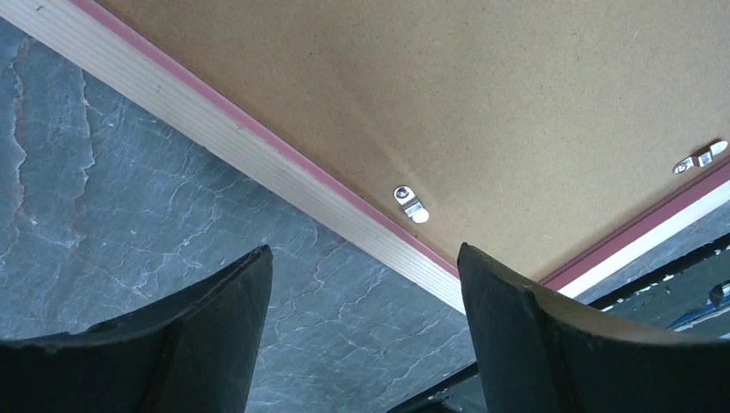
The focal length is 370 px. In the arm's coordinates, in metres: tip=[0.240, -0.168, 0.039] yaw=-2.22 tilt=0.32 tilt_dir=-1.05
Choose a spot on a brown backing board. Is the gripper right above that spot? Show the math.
Brown backing board: at (528, 107)
Spot straight below the gripper: (361, 226)
Offset right in the image ≈ 0.068 m
Offset up in the image ≈ 0.049 m
Image right, in the arm's axes = (cos(yaw), sin(yaw)) = (cos(-2.22), sin(-2.22)) = (-0.605, -0.797)
Image up, in the arm's axes = (-sin(yaw), cos(yaw)) = (0.797, -0.605)
Move = offset right × image right + offset up × image up = 0.068 × (-0.605, -0.797) + 0.049 × (0.797, -0.605) = (-0.002, -0.084) m
Target = tip + move = (0.240, -0.168) + (-0.002, -0.084) = (0.238, -0.252) m
Distance to move = √((-0.002)² + (-0.084)²) = 0.084 m
Lined up (within 0.02 m)? 0.084 ≥ 0.02, so no
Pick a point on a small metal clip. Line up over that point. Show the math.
Small metal clip: at (406, 198)
Spot straight below the gripper: (361, 226)
Offset right in the image ≈ 0.022 m
Offset up in the image ≈ 0.009 m
Image right, in the arm's axes = (cos(yaw), sin(yaw)) = (cos(-2.22), sin(-2.22)) = (-0.605, -0.797)
Image up, in the arm's axes = (-sin(yaw), cos(yaw)) = (0.797, -0.605)
Move = offset right × image right + offset up × image up = 0.022 × (-0.605, -0.797) + 0.009 × (0.797, -0.605) = (-0.006, -0.023) m
Target = tip + move = (0.240, -0.168) + (-0.006, -0.023) = (0.234, -0.191) m
Distance to move = √((-0.006)² + (-0.023)²) = 0.024 m
Lined up to begin with (within 0.02 m)? 0.024 ≥ 0.02, so no
